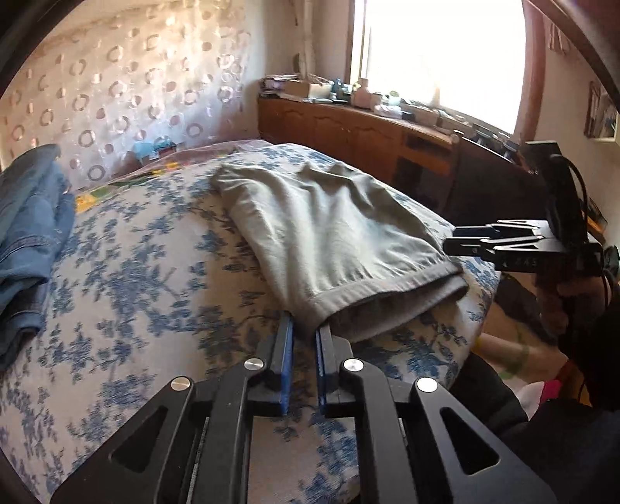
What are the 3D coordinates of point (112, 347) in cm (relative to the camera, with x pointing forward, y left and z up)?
(13.2, 14.9, -6.7)

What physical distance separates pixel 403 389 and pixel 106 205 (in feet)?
1.421

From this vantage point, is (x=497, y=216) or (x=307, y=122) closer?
(x=497, y=216)

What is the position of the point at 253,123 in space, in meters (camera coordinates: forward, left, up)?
(1.928, 0.466, 1.275)

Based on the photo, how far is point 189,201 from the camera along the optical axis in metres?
0.285

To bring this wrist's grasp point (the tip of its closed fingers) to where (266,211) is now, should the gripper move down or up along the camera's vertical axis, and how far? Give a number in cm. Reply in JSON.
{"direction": "up", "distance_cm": 8.0}

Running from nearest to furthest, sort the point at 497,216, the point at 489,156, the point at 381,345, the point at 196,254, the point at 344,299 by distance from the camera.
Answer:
the point at 344,299, the point at 381,345, the point at 196,254, the point at 489,156, the point at 497,216

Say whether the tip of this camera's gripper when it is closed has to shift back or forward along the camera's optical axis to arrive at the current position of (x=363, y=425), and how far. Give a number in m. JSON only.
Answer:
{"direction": "back", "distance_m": 0.078}

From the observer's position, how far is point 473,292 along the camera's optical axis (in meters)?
0.195

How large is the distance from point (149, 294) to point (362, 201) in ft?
0.780

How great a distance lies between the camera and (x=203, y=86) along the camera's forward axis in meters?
1.427

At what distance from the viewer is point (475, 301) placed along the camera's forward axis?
187mm

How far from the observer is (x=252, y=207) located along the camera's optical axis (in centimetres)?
21.7

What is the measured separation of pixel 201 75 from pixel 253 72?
0.480 metres

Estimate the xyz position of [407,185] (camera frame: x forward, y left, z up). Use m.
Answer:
(1.402, -0.672, 0.492)

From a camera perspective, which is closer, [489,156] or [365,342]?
[365,342]

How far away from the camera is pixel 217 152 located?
3.871 ft

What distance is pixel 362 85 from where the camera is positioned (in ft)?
4.384

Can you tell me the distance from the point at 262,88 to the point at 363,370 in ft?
7.764

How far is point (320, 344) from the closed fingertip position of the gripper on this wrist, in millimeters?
33

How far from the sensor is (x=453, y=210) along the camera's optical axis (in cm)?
74.3

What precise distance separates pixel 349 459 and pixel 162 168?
130.9 cm

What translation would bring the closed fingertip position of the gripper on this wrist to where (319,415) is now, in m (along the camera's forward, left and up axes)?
(-0.010, -0.010, -0.056)

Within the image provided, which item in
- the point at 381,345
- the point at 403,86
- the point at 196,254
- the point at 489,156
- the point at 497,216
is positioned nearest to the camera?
the point at 381,345

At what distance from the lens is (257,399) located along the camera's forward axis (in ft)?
0.218

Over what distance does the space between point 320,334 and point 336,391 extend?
3.5 centimetres

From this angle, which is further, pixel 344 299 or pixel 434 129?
pixel 434 129
